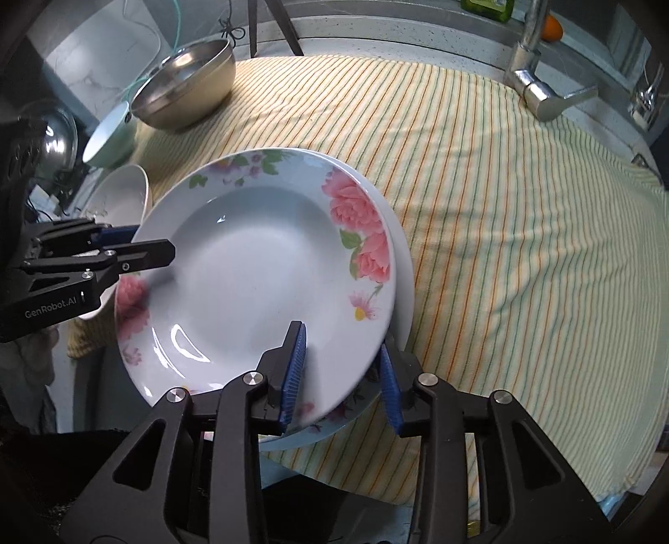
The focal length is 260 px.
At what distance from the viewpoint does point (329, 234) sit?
0.489 feet

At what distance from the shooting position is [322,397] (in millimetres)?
97

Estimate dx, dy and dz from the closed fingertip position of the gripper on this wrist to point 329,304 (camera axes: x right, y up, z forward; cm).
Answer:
(-0.5, 2.1, 1.0)

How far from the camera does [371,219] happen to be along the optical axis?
0.127 metres

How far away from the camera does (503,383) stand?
5.40 inches

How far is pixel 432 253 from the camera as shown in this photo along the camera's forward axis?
16.9 cm

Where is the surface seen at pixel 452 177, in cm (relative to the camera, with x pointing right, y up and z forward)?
(9.0, 7.6, 17.8)

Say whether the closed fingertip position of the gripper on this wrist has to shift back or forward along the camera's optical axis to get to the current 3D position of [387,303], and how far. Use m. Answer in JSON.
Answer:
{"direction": "back", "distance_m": 0.024}

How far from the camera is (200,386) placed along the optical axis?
0.126 meters

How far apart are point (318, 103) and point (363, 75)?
70 millimetres

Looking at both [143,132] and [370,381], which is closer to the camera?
[370,381]

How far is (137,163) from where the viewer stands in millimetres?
257

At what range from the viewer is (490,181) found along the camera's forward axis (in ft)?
0.561

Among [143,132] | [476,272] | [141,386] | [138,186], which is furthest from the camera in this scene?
[143,132]

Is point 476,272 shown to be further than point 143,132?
No

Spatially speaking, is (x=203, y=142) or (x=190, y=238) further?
(x=203, y=142)

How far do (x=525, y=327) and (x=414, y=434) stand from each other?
0.437 feet

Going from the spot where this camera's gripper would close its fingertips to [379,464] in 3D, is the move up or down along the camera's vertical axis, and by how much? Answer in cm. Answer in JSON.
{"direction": "down", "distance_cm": 8.7}

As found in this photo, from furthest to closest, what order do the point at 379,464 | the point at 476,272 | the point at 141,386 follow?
the point at 476,272
the point at 379,464
the point at 141,386

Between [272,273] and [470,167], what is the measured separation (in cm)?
17.1

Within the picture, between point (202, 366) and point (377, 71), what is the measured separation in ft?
1.074

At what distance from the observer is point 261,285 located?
0.516ft

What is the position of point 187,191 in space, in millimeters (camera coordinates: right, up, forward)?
(-113, 64, 169)

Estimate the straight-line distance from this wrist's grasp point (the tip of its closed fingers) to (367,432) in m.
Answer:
0.068

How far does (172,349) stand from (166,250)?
6.7 cm

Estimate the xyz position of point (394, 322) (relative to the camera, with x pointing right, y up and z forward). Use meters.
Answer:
(0.027, -0.022, 0.117)

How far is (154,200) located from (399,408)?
11.50 inches
